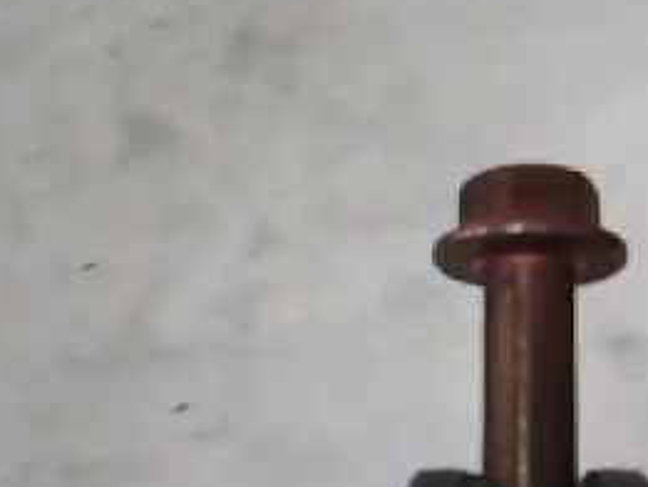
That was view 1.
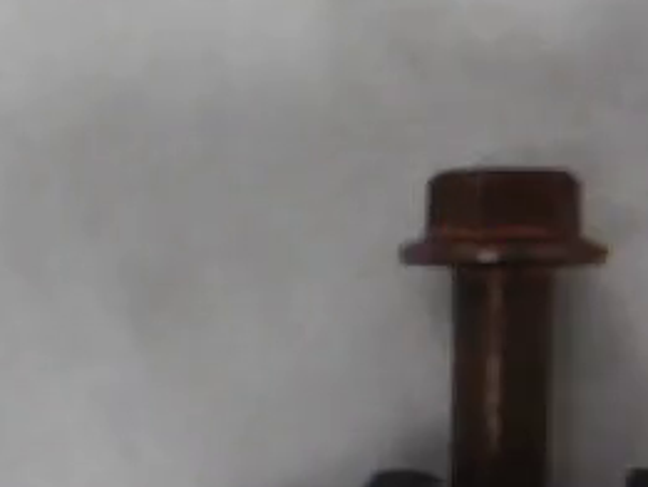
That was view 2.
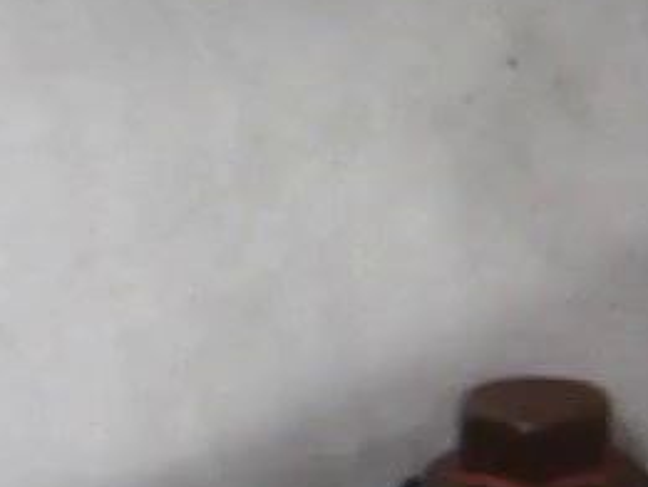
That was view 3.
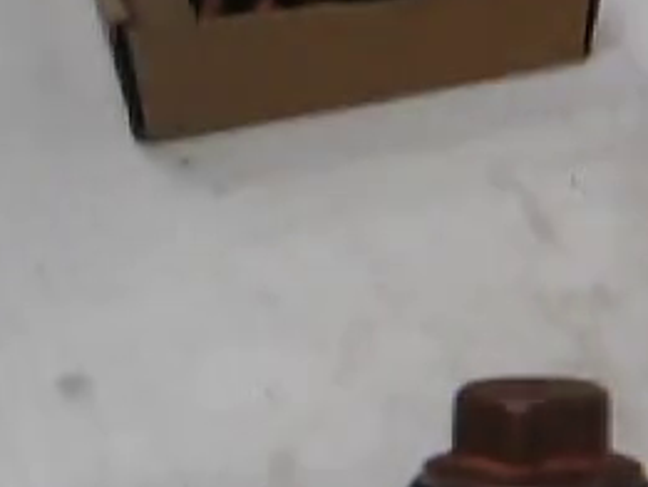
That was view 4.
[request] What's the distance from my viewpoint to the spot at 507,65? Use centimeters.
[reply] 39.0 cm.
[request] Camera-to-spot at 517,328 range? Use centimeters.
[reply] 31.1 cm.
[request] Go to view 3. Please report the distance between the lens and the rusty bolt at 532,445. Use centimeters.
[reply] 10.6 cm.
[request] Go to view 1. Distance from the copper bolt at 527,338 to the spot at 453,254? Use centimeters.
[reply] 1.2 cm.
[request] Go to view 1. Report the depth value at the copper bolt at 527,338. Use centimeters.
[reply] 11.4 cm.
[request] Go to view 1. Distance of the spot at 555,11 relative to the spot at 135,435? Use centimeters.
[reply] 13.6 cm.
